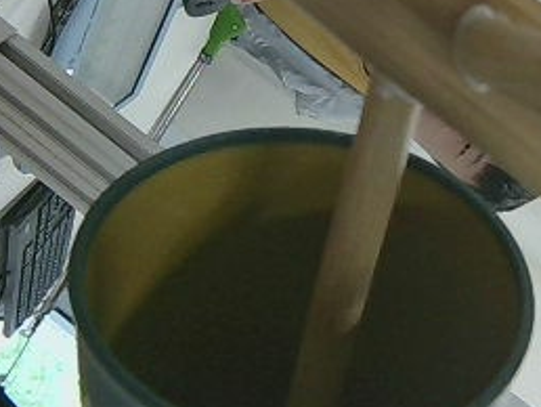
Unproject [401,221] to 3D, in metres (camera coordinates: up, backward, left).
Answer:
(-0.004, -0.193, -0.026)

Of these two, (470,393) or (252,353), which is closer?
(470,393)

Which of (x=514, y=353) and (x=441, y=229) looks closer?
(x=514, y=353)

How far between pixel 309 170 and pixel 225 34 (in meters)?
1.354

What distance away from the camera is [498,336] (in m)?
0.171

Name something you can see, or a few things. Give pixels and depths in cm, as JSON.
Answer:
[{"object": "cup", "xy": [191, 340], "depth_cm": 21.4}]

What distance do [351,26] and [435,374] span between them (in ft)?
0.261

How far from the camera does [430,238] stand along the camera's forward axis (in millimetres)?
189

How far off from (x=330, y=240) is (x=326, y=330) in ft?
0.057

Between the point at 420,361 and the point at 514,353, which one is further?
the point at 420,361

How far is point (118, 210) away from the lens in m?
0.183

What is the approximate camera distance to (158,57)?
4.358ft

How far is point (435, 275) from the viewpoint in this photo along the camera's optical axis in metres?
0.190

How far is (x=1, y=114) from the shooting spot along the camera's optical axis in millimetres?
571

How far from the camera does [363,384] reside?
0.692 ft

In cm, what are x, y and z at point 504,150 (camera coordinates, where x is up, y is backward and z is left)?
(0.8, -14.5, -3.5)

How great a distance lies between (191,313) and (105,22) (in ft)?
2.731

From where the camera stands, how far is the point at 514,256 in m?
0.169
